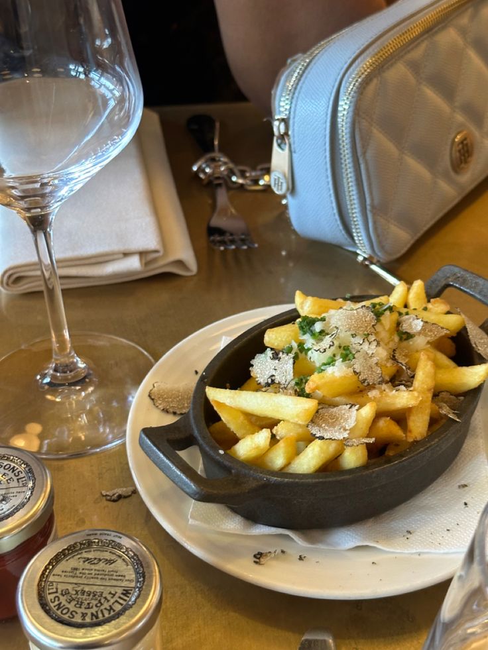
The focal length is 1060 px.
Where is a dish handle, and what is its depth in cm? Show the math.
Location: (184, 471)
Edge pixels: (142, 430), (243, 503)
Size in the image = √((243 − 142)² + (503 − 430)²) = 125 px
True size ≈ 5.3 cm
Depth = focal length × true size / size in the image = 1060 × 5.3 / 125 = 44.9 cm
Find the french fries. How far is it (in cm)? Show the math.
Location: (267, 403)
Edge pixels: (206, 391), (313, 411)
Size in the image = √((313 − 206)² + (411 − 391)²) = 109 px
True size ≈ 4.8 cm
Depth = focal length × true size / size in the image = 1060 × 4.8 / 109 = 46.7 cm
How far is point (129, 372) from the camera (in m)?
0.591
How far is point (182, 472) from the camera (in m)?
0.446
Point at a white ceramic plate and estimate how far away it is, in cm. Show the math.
Location: (241, 548)
Edge pixels: (137, 392), (381, 596)
Size in the image = √((381 − 137)² + (596 − 392)²) = 318 px
True size ≈ 13.7 cm
Depth = focal length × true size / size in the image = 1060 × 13.7 / 318 = 45.7 cm
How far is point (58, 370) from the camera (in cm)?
58.6
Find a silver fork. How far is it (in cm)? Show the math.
Location: (214, 172)
Edge pixels: (199, 115), (234, 248)
Size in the image = √((234 − 199)² + (248 − 115)²) = 138 px
True size ≈ 9.8 cm
Depth = focal length × true size / size in the image = 1060 × 9.8 / 138 = 75.3 cm
